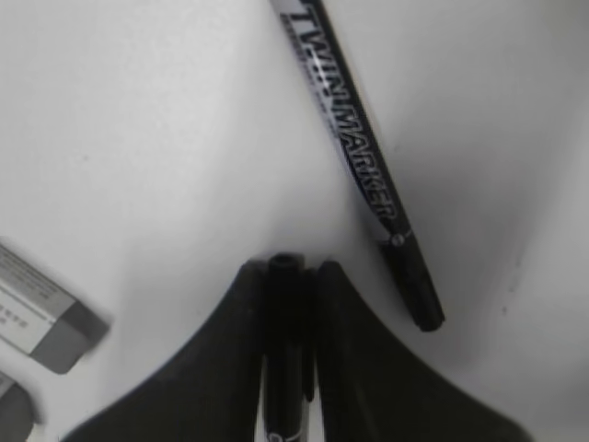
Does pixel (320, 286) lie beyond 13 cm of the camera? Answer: No.
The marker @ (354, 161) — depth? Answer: 10.3 cm.
